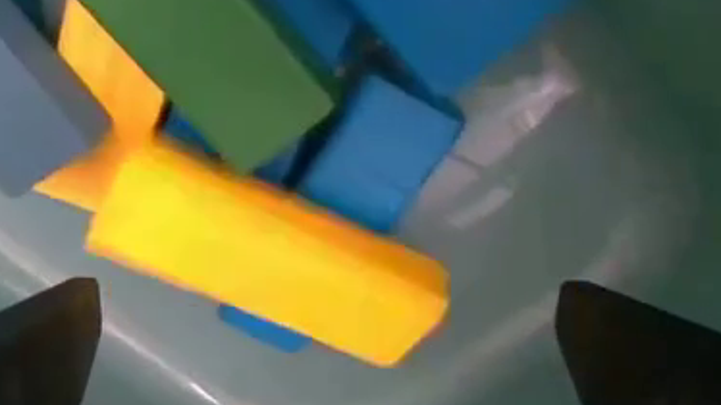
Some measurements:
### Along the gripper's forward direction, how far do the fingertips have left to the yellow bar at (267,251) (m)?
0.019 m

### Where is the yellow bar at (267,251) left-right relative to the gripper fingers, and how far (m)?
left by 0.011 m

